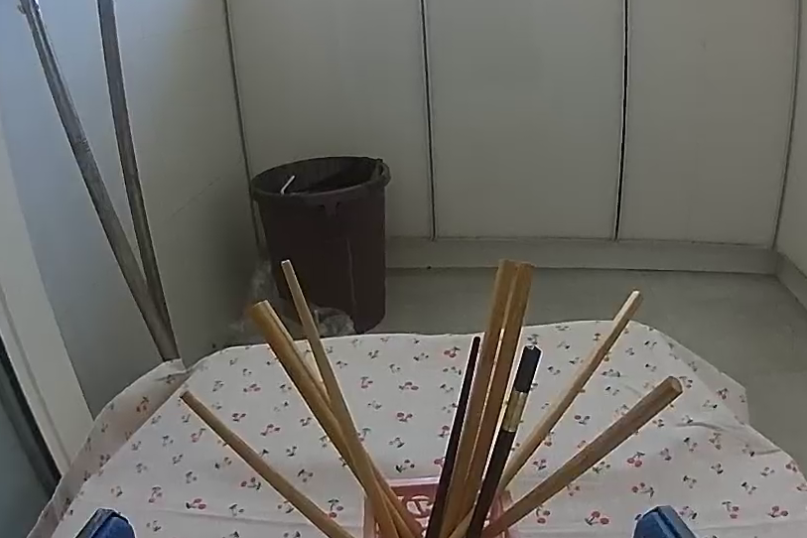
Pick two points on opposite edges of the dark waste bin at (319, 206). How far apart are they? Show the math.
Real span: about 21.5 cm
Opposite edges: (266, 240), (384, 244)
Span in pixels = sqrt((384 - 266)^2 + (244 - 240)^2) = 118 px
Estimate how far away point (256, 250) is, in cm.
129.9
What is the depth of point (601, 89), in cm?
110.1
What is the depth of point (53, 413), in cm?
48.4
